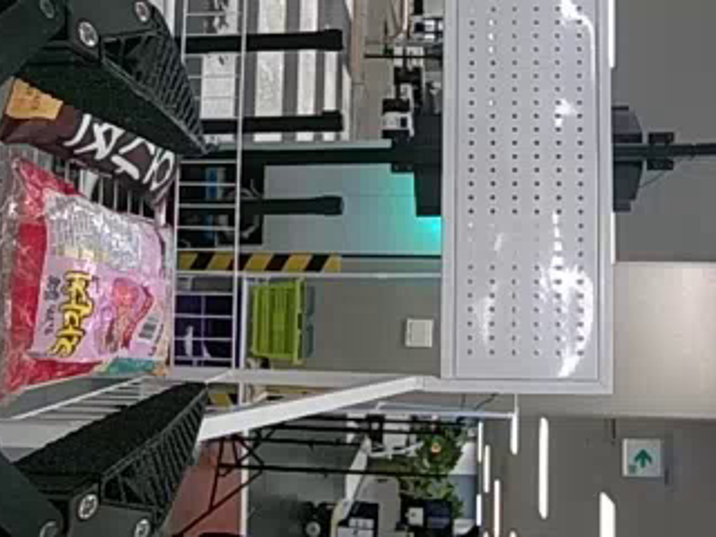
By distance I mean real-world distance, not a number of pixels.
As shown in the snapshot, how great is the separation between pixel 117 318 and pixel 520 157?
0.437 metres

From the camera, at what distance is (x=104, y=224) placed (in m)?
0.417

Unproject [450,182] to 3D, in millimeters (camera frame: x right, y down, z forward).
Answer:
(107, -99, 549)

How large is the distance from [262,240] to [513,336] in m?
1.738

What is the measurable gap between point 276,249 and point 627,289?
142.9cm

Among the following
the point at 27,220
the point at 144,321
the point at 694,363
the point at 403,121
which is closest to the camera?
the point at 27,220

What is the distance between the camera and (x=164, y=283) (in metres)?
0.501

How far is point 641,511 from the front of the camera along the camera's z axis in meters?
2.398

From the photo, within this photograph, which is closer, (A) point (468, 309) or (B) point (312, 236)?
(A) point (468, 309)

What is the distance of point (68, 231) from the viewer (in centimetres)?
38.3

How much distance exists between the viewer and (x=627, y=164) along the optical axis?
49.36 inches

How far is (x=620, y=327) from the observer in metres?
1.748

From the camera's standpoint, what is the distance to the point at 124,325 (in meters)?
0.430

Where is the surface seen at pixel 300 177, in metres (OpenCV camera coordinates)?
(-0.243, -0.394, 2.123)

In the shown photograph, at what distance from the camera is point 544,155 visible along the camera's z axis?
0.532m

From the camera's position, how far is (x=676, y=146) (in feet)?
3.883

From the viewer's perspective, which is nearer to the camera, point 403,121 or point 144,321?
point 144,321

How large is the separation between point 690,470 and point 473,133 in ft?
7.792

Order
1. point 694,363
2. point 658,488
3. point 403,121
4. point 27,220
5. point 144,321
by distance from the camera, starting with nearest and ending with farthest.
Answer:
1. point 27,220
2. point 144,321
3. point 694,363
4. point 658,488
5. point 403,121

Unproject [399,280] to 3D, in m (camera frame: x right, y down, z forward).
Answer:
(0.174, 0.050, 1.987)

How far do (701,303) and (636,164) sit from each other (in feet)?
2.636

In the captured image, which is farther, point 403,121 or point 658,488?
point 403,121

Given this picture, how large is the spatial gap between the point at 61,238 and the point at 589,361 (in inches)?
19.92
